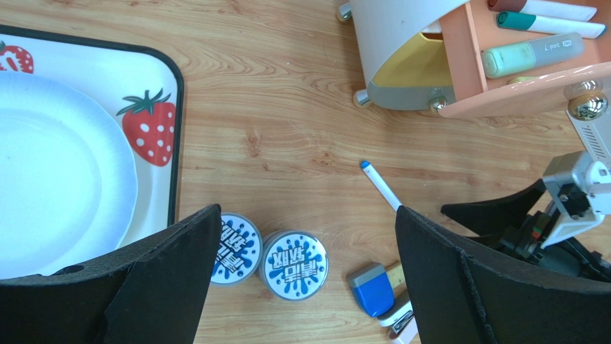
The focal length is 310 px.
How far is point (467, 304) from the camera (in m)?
0.081
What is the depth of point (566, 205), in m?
0.244
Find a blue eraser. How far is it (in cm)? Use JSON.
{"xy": [368, 280], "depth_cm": 35.4}
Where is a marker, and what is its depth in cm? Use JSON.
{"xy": [370, 171], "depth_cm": 39.8}
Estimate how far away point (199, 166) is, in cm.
34.3
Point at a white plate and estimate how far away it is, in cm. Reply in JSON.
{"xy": [68, 182], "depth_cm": 29.2}
